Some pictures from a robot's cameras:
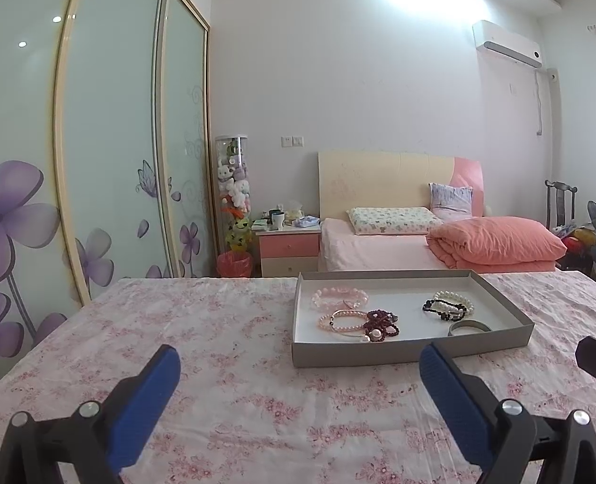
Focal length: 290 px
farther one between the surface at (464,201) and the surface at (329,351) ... the surface at (464,201)
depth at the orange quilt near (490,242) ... 4 ft
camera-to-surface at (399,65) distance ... 7 ft
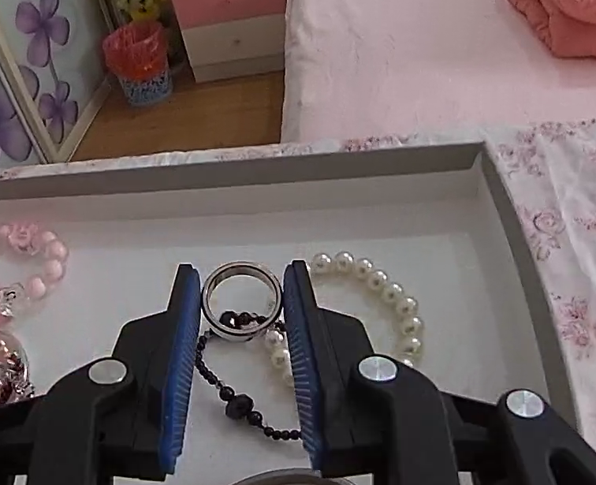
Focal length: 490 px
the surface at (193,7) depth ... 5 ft
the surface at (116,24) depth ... 7 ft
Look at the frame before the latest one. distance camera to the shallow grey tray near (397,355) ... 1 ft
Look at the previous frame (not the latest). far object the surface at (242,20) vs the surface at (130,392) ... the surface at (242,20)
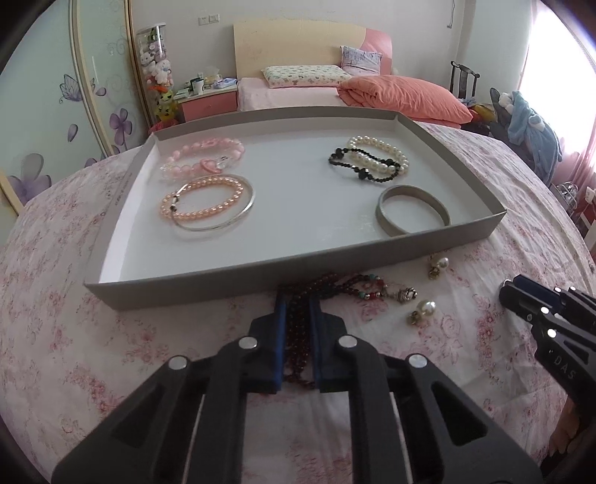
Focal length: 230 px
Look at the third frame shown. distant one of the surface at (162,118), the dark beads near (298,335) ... the surface at (162,118)
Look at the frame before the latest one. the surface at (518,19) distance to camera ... 3 ft
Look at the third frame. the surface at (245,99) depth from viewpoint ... 4 ft
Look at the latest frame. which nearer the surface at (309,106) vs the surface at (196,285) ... the surface at (196,285)
